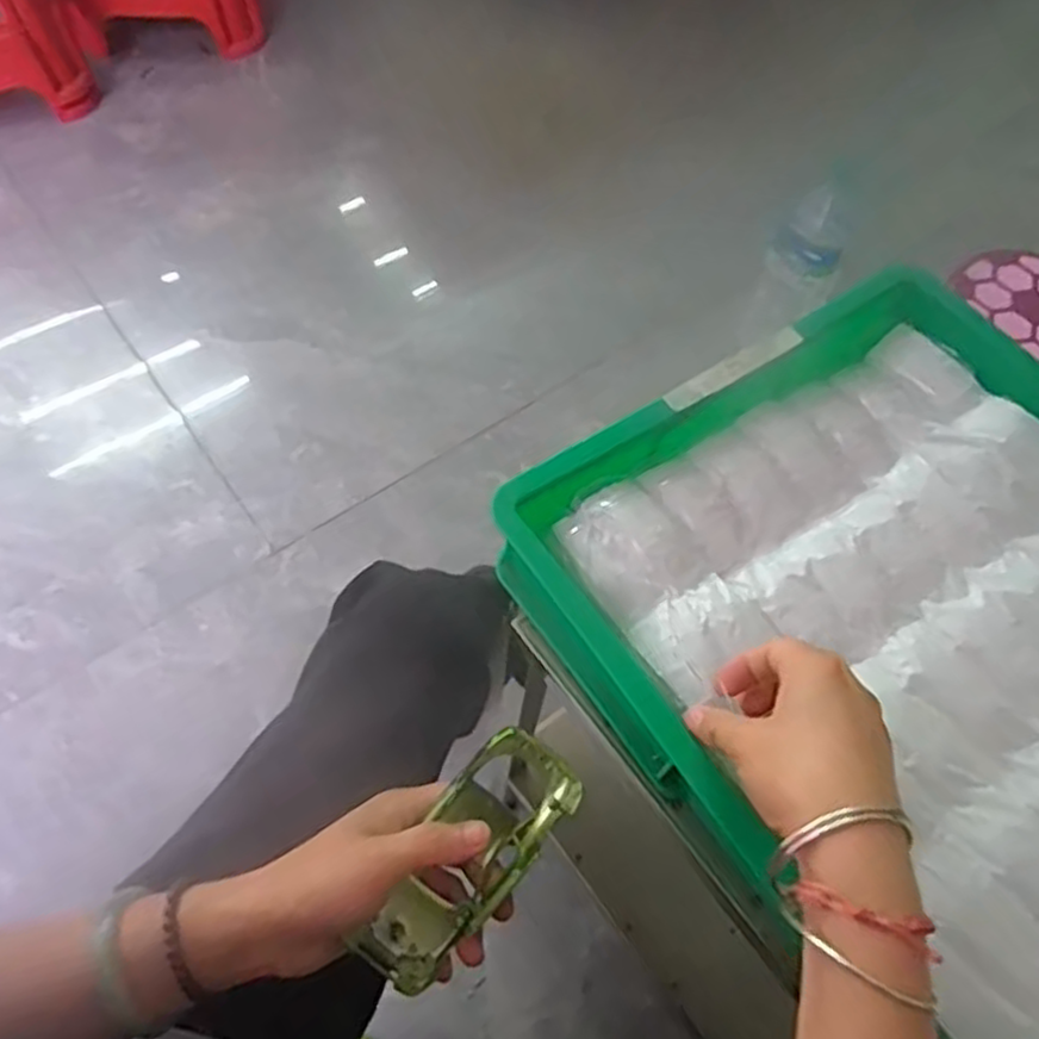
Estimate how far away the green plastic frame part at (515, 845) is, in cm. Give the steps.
Opposite edges: (551, 749), (379, 972)
Physical size ≈ 13.8 cm
Size in pixels = √((551 − 379)² + (972 − 749)²) = 282 px
Focal length ≈ 810 px
Distance = focal length × physical size / size in pixels = 810 × 13.8 / 282 = 39.6 cm
